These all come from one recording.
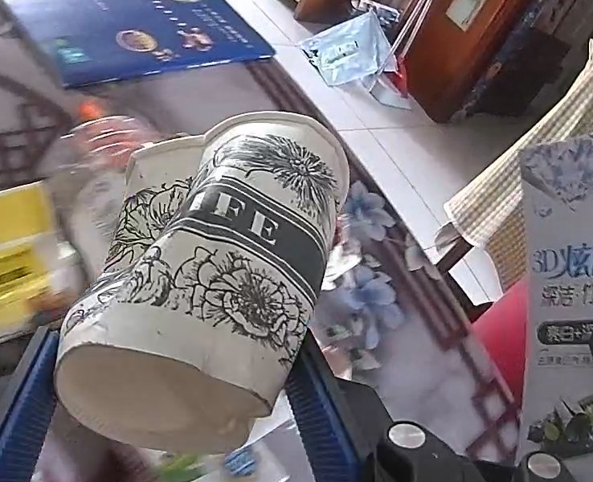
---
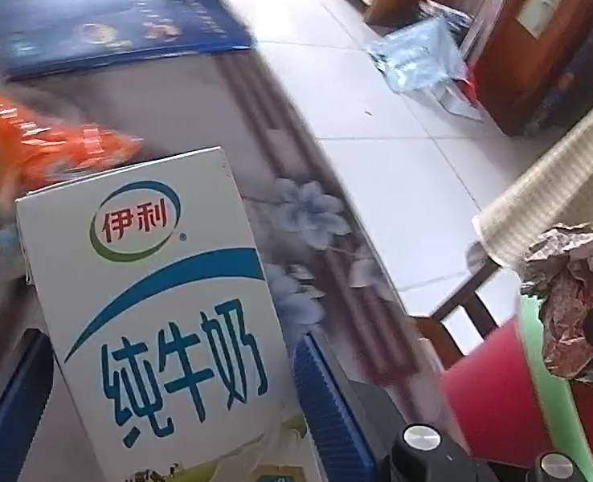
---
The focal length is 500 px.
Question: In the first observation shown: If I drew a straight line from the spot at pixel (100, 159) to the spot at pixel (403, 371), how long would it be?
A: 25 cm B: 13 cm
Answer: A

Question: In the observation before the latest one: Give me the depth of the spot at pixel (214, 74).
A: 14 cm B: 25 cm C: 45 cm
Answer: C

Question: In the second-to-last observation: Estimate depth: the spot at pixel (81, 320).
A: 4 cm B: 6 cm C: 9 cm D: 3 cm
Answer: C

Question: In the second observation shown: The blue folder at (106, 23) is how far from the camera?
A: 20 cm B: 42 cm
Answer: B

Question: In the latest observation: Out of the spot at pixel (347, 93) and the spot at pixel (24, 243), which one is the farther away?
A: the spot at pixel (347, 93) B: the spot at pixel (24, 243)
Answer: A

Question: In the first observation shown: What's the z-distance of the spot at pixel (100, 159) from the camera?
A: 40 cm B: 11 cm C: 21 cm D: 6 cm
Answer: C

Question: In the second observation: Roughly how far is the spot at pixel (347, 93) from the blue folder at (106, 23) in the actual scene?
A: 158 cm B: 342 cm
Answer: A

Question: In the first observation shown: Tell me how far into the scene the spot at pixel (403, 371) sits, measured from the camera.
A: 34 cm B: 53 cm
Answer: A

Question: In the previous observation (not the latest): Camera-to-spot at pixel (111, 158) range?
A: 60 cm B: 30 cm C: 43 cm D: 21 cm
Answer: D

